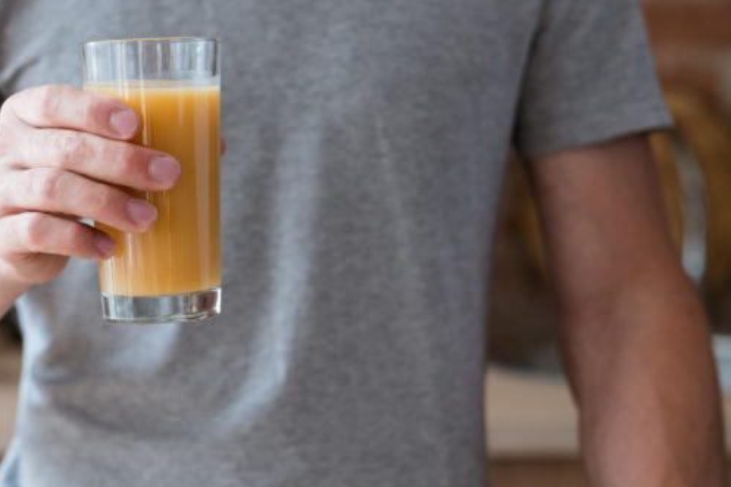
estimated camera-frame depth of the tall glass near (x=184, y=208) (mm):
862
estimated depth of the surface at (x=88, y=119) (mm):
800
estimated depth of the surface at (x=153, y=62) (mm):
842
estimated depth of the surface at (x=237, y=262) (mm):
1012
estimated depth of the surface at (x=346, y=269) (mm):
1020
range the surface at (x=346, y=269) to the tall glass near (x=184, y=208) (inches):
7.3
